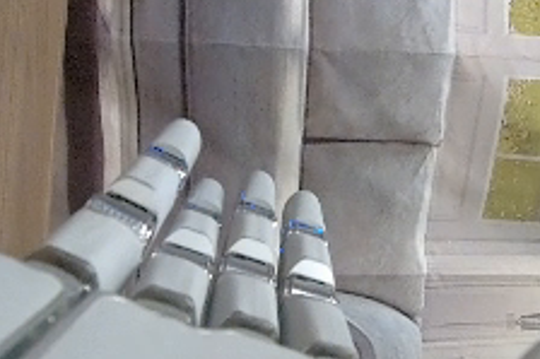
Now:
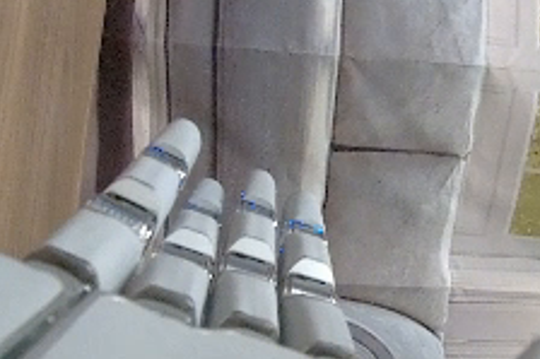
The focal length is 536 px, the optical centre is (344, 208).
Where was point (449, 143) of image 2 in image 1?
[421, 131]
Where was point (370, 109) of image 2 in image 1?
[341, 101]
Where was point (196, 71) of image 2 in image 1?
[164, 67]
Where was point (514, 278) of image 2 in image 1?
[489, 261]
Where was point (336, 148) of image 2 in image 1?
[308, 140]
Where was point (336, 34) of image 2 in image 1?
[304, 27]
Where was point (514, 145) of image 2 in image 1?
[485, 131]
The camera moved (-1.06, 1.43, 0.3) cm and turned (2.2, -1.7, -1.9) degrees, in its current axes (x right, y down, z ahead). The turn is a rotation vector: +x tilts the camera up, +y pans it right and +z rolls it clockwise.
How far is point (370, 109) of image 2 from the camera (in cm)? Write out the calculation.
Match in image 1: (341, 101)
Lens distortion: small, but non-square pixels can throw off triangulation
Depth by eye ≈ 56.6 cm
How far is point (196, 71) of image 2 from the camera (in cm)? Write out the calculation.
Match in image 1: (164, 67)
Lens distortion: small, but non-square pixels can throw off triangulation
Depth by eye ≈ 54.3 cm
